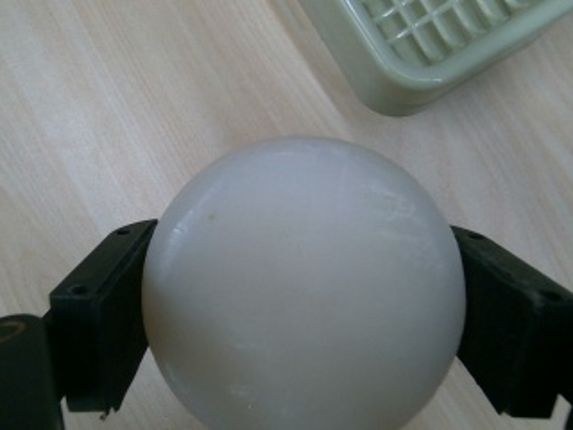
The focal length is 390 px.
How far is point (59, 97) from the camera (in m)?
0.175
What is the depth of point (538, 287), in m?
0.067
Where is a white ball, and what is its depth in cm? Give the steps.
Pixel: (305, 287)
Opposite edges: (144, 283), (462, 283)
Size in pixels = 462 − 144 = 318 px
Real size ≈ 6.4 cm
Depth = focal length × real size / size in pixels = 390 × 6.4 / 318 = 7.8 cm
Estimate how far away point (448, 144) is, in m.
0.162
